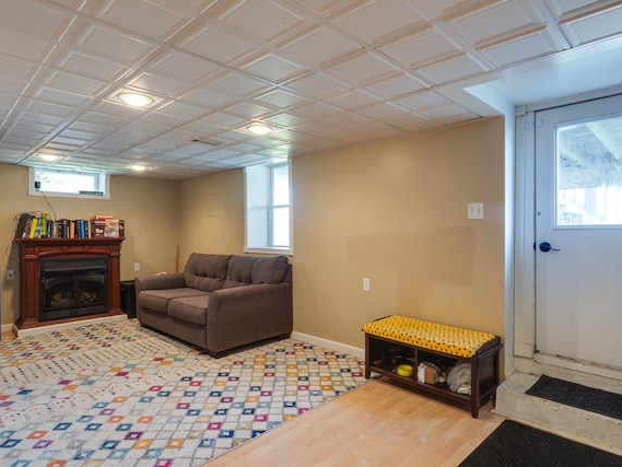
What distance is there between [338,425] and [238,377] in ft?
3.58

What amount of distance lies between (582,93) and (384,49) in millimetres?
1784

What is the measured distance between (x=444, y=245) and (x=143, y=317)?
3.67 meters

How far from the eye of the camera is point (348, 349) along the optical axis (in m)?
3.75

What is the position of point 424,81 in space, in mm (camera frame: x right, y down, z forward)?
(658, -879, 2152)

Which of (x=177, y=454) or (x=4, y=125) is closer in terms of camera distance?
(x=177, y=454)

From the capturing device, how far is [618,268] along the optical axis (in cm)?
251

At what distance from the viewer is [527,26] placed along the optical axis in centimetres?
158

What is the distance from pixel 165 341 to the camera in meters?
4.17

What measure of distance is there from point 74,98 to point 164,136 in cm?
95

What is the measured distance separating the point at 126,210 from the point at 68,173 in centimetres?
88

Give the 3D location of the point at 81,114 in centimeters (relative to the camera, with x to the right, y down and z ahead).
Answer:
(-167, -87, 272)

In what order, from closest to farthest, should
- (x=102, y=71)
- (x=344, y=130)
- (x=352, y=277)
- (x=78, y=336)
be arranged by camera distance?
(x=102, y=71)
(x=344, y=130)
(x=352, y=277)
(x=78, y=336)

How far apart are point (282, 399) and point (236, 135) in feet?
7.29

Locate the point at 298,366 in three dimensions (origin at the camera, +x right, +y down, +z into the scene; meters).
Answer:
(-0.11, 1.21, 3.39)

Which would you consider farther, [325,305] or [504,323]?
[325,305]

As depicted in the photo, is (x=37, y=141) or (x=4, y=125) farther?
(x=37, y=141)

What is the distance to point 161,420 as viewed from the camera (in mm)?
2447

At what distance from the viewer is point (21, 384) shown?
119 inches

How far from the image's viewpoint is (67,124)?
9.76 feet

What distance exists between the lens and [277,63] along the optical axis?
1925 mm

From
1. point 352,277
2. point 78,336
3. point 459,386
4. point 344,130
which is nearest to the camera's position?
point 459,386

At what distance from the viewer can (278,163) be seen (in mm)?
4867
